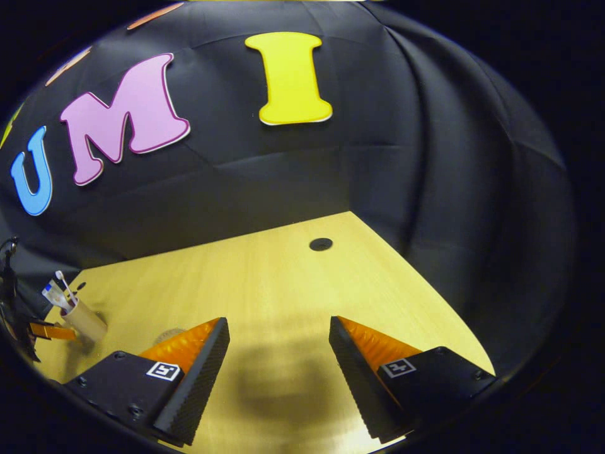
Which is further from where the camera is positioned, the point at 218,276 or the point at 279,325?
the point at 218,276

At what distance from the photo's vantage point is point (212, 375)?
0.08 metres

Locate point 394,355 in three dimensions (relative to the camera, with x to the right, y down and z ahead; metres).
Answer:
(0.055, 0.077, 0.081)

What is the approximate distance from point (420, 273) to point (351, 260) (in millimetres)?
309

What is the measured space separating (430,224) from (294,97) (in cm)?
48.2

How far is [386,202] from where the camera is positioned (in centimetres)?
53.9

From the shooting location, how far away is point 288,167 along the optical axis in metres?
0.46

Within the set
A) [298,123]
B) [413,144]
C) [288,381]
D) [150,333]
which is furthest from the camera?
[413,144]

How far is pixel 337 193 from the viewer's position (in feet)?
1.77

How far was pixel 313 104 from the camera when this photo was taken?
37.9 cm

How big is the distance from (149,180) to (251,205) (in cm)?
27.1

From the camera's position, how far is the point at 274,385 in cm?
16.6

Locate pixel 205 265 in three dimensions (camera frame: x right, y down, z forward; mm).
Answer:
(-224, 102, 428)

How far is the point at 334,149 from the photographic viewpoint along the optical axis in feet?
1.50

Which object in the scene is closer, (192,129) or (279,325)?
(279,325)

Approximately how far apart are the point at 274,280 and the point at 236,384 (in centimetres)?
21.8

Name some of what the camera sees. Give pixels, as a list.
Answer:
- cup [84, 321]

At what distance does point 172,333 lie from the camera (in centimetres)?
23.7
